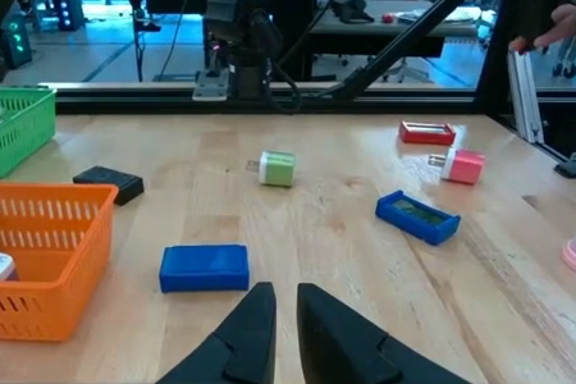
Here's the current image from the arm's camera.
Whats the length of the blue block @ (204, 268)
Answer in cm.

~6.1 cm.

